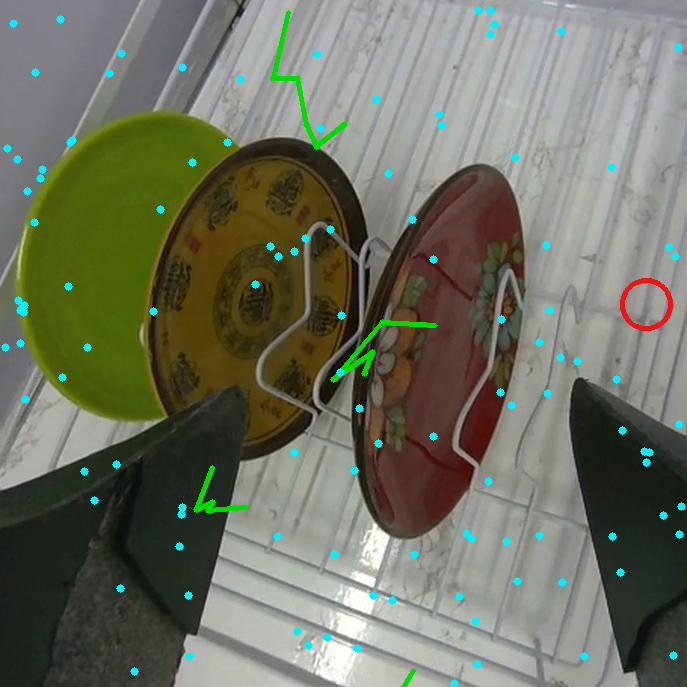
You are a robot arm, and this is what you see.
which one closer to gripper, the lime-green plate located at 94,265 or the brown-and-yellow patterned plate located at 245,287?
The brown-and-yellow patterned plate
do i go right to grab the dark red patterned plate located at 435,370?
Yes
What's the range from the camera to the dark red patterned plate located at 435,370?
0.246 metres
